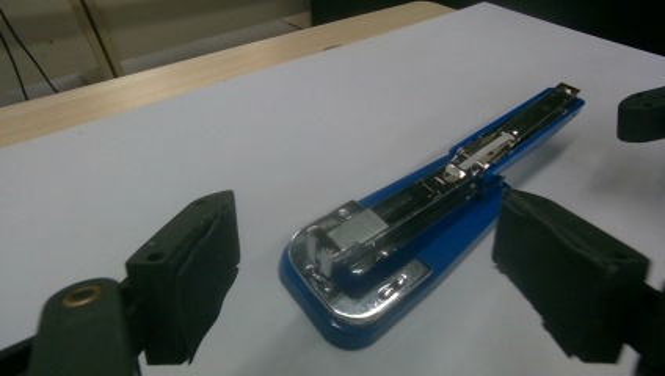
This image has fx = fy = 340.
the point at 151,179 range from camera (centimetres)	20.0
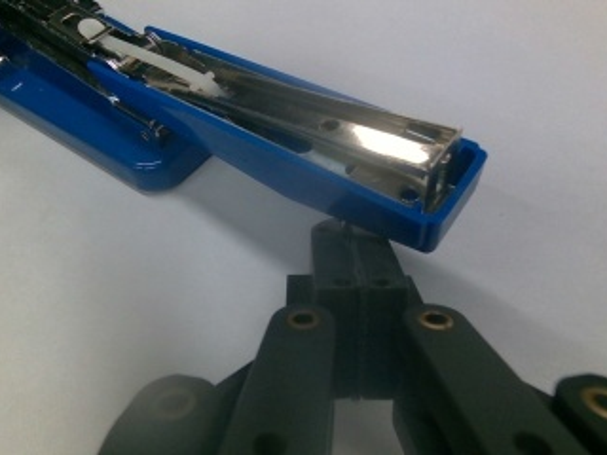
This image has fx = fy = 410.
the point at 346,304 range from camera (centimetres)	7.3
